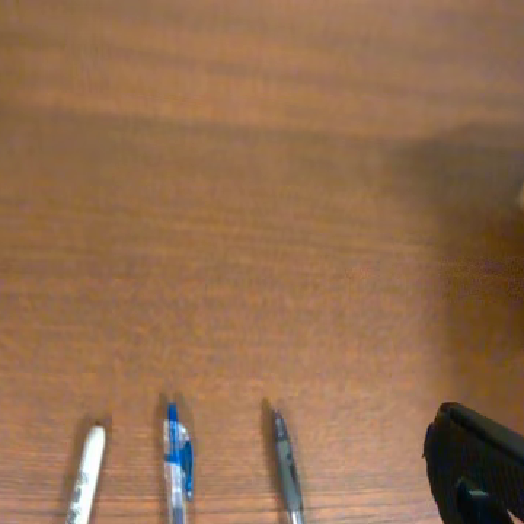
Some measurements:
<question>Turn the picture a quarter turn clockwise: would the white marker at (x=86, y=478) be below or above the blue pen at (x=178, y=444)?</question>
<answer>above</answer>
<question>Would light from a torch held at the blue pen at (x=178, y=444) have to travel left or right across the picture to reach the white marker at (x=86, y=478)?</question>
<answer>left</answer>
